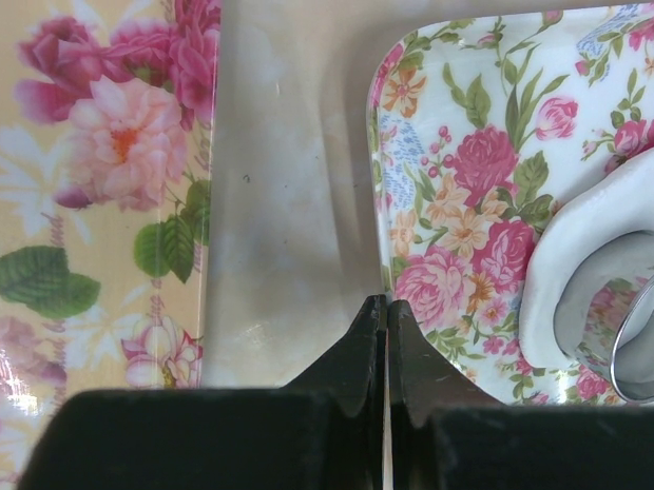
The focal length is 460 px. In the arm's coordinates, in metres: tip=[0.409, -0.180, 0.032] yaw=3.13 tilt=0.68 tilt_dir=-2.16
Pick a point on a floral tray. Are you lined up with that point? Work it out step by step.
Floral tray: at (519, 100)
Where the gripper would land, going straight down: (373, 299)
Gap right in the image ≈ 0.052 m
Gap up in the image ≈ 0.066 m
Image right, in the arm's axes = (cos(yaw), sin(yaw)) = (cos(3.13), sin(3.13)) = (-1.000, 0.012)
Image up, in the arm's axes = (-sin(yaw), cos(yaw)) = (-0.012, -1.000)
Move = gap right × image right + gap up × image up = 0.052 × (-1.000, 0.012) + 0.066 × (-0.012, -1.000) = (-0.053, -0.065) m
Target = tip + move = (0.409, -0.180) + (-0.053, -0.065) = (0.356, -0.245) m
Distance to move = √((-0.053)² + (-0.065)²) = 0.084 m
Lined up (within 0.02 m)? 0.084 ≥ 0.02, so no
